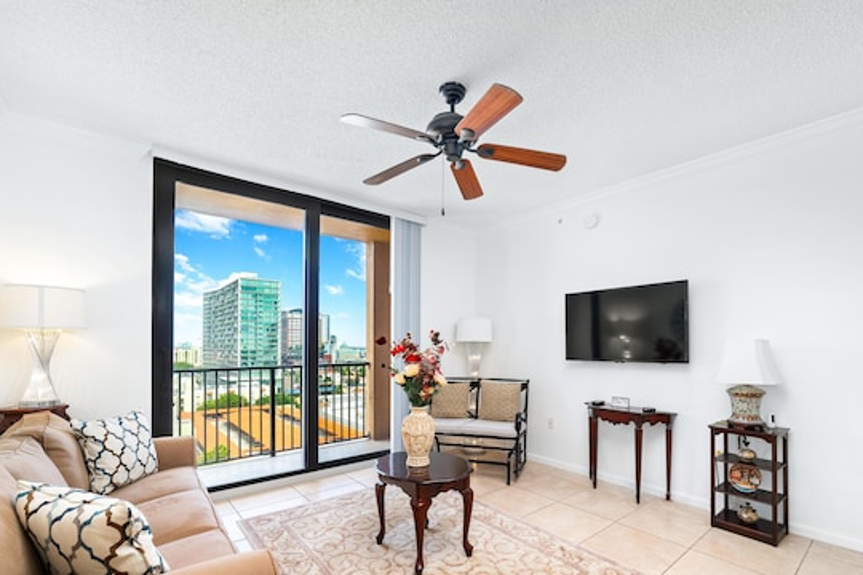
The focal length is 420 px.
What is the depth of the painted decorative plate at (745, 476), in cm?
284.4
